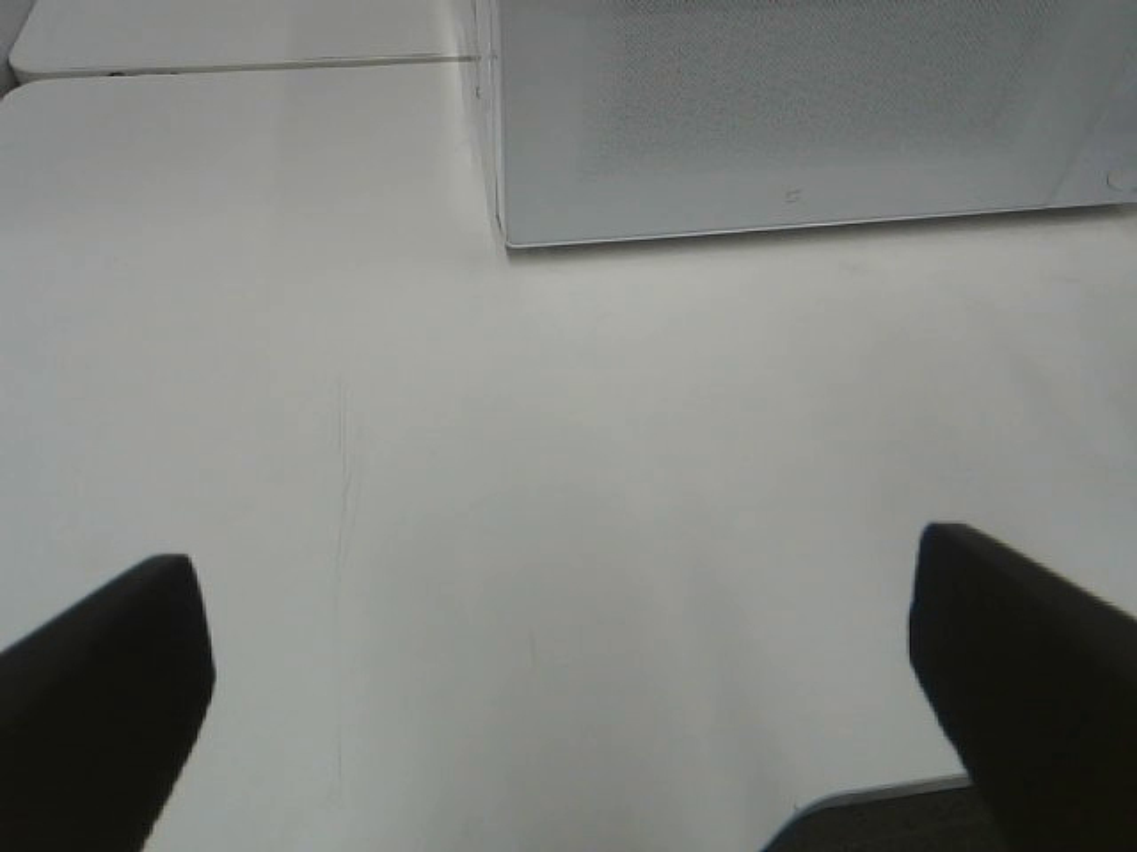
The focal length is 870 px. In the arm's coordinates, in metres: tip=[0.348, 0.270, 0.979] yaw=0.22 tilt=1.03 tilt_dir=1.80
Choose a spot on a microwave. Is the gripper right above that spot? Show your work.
Microwave: pixel (800, 125)
Going straight down, the gripper lands: below the image
Gap right in the image ~ 0.134 m
Gap up in the image ~ 0.372 m
Image right, in the arm's axes = (cos(yaw), sin(yaw)) = (cos(0.22), sin(0.22)) = (0.976, 0.218)
Image up, in the arm's axes = (-sin(yaw), cos(yaw)) = (-0.218, 0.976)
Move = gap right * image right + gap up * image up = 0.134 * (0.976, 0.218) + 0.372 * (-0.218, 0.976) = (0.050, 0.392) m
Target = tip + move = (0.348, 0.270) + (0.050, 0.392) = (0.398, 0.662) m
Length of the move = sqrt(0.050**2 + 0.392**2) = 0.395 m
Lined up (within 0.02 m)? 0.395 >= 0.02, so no
